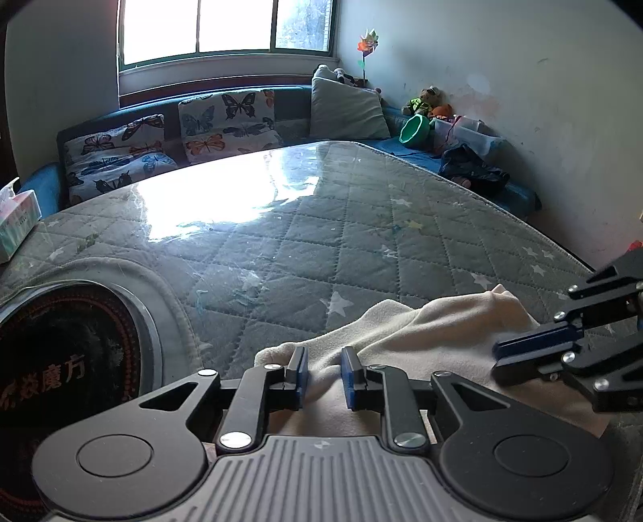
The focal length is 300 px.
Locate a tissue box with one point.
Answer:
[15,221]

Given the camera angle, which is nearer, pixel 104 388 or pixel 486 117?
pixel 104 388

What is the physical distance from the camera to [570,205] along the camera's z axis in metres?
1.33

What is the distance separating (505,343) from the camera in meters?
0.15

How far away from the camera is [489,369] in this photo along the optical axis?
0.16m

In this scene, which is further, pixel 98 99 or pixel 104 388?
pixel 98 99

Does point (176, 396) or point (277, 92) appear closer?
point (176, 396)

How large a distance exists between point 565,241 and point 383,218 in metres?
1.86

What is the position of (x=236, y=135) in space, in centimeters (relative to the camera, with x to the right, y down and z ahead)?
(-51.3, -86.6, 156.9)

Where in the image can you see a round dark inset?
(67, 354)

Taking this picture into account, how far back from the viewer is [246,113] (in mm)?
1585

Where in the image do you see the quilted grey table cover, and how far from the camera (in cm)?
(321, 240), 29.5 cm

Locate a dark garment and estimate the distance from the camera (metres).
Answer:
(470, 169), 1.343 metres

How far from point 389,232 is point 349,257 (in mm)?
70

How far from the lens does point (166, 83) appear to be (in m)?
1.74

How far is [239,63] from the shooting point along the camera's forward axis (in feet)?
6.52

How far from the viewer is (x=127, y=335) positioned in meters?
0.19

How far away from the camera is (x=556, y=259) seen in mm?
312

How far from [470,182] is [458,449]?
5.066 ft

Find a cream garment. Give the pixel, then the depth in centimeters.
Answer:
(421, 337), 17.4 centimeters

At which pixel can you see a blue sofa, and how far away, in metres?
(402,148), 1.805 metres

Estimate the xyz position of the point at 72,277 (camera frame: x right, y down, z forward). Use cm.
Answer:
(-26.0, -0.4, 22.6)

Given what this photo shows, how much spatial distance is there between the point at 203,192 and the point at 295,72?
2695mm
